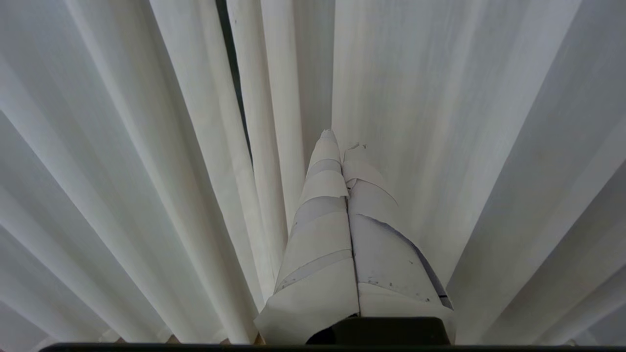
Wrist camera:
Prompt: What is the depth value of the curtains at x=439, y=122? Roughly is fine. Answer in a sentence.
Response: The curtains at x=439, y=122 lie at roughly 40 centimeters from the camera.

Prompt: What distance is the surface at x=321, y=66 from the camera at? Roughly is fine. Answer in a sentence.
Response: The estimated depth of the surface at x=321, y=66 from the camera is 38 centimeters.

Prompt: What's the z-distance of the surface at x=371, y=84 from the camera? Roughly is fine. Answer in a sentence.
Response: Along the camera's viewing axis, the surface at x=371, y=84 is 39 centimeters out.

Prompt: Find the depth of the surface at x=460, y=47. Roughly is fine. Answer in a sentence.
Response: The image puts the surface at x=460, y=47 at a depth of 33 centimeters.

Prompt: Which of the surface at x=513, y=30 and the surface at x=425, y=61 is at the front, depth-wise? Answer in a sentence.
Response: Of the surface at x=513, y=30 and the surface at x=425, y=61, the camera is closer to the surface at x=513, y=30.

